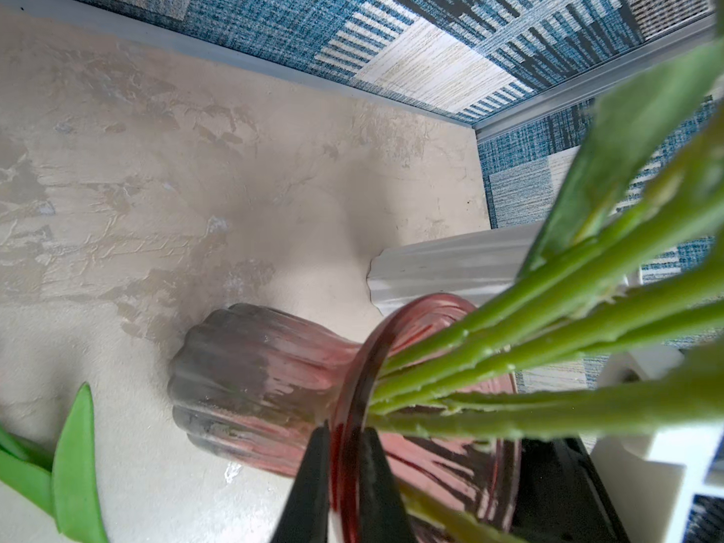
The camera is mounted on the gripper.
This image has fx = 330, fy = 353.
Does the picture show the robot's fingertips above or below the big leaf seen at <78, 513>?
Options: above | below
above
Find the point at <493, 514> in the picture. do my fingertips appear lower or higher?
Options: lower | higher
higher
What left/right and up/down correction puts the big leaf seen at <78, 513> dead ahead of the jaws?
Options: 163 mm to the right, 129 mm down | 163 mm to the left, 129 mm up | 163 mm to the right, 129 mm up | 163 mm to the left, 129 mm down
163 mm to the left, 129 mm down
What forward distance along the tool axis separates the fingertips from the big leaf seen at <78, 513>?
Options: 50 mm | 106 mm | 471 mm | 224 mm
50 mm
